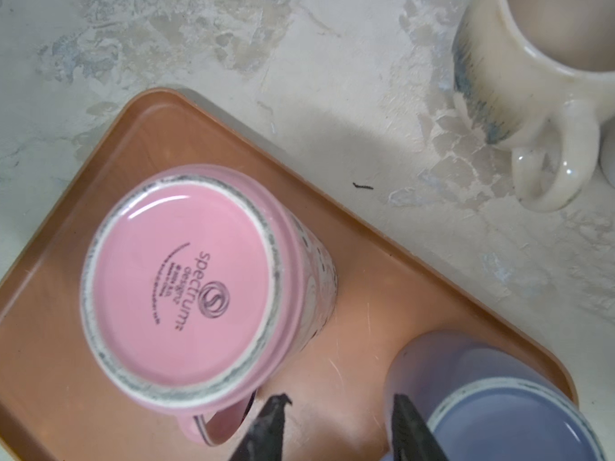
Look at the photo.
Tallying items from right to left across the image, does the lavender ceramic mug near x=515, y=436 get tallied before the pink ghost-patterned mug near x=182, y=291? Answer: Yes.
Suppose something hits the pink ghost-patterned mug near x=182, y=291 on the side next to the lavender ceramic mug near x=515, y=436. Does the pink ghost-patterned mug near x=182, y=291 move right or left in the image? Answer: Left.
